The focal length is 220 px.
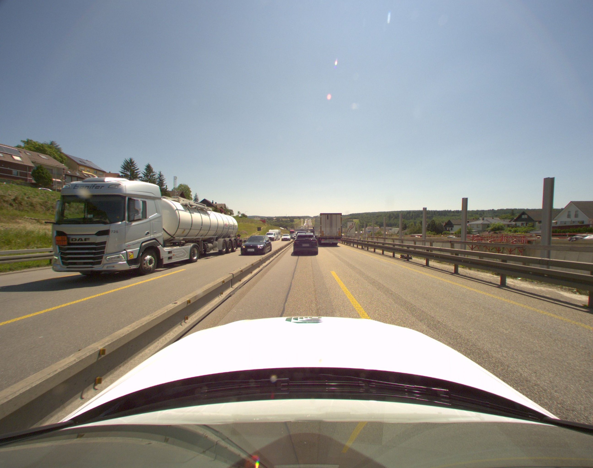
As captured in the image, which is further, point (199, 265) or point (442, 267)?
point (199, 265)

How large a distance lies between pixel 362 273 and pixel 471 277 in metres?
3.52

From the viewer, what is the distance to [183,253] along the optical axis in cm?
1108

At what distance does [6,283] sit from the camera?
7495mm

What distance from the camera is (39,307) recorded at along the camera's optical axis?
480 cm

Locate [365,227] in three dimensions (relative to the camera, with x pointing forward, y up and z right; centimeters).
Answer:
(3975, 98, 1171)

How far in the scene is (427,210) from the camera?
19.6m

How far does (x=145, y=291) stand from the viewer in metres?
5.94

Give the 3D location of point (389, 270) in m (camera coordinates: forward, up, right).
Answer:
(8.98, -1.51, 3.61)

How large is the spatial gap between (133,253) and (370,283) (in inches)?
330

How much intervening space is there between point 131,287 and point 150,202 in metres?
3.67

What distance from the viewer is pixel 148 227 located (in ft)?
28.7

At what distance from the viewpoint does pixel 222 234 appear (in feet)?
57.7

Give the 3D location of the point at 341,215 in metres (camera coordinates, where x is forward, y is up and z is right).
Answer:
(26.30, 2.03, 4.90)

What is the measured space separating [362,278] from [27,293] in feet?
31.8

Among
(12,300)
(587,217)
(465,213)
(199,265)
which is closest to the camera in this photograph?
(12,300)

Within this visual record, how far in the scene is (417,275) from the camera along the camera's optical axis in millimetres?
7927

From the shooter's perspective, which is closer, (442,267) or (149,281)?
(149,281)

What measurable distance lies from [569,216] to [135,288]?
10878cm

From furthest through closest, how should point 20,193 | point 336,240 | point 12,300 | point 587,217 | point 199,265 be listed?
1. point 587,217
2. point 20,193
3. point 336,240
4. point 199,265
5. point 12,300

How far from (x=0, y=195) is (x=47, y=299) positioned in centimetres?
4445

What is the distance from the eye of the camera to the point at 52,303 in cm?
509

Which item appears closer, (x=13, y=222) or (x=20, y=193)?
(x=13, y=222)
